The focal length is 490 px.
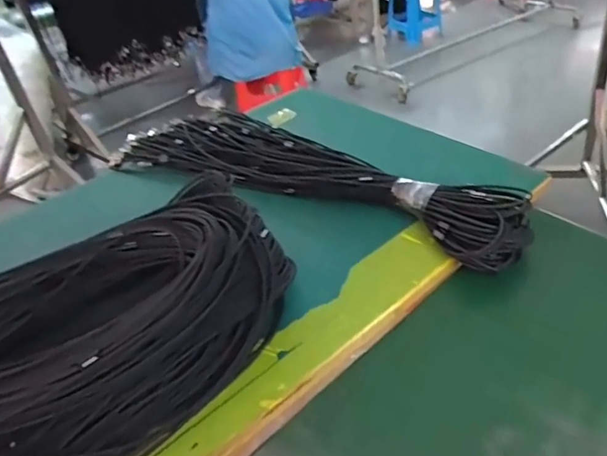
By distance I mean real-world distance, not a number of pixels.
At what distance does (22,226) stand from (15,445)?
1.562ft

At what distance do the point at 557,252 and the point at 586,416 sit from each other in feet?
0.882

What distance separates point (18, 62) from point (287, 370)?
1.930 m

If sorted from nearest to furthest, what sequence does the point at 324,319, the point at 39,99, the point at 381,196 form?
the point at 324,319 < the point at 381,196 < the point at 39,99

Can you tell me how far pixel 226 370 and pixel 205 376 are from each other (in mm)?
21

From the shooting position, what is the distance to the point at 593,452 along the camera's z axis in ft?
1.335

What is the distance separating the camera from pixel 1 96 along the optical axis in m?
1.979

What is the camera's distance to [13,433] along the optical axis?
1.448 feet

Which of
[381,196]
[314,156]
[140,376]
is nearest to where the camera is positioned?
[140,376]

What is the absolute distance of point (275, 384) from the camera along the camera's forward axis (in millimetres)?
504

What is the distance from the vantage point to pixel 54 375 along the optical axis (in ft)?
1.515

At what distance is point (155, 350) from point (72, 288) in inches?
6.10

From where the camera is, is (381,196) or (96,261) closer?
(96,261)

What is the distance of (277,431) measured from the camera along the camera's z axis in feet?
1.575

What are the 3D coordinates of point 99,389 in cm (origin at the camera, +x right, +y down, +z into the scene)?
(-17.4, 13.9, 45.4)

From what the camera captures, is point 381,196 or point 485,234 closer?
point 485,234

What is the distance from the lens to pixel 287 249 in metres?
0.610

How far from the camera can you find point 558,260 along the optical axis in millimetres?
642

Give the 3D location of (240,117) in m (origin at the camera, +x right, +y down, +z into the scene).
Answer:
(-0.121, -0.219, 0.996)

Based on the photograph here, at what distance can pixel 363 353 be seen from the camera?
52.7cm

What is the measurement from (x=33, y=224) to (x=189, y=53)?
1.993 meters

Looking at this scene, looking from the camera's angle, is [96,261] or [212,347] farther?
[96,261]

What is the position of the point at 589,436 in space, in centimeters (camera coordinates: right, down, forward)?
(25.4, 18.5, 41.8)
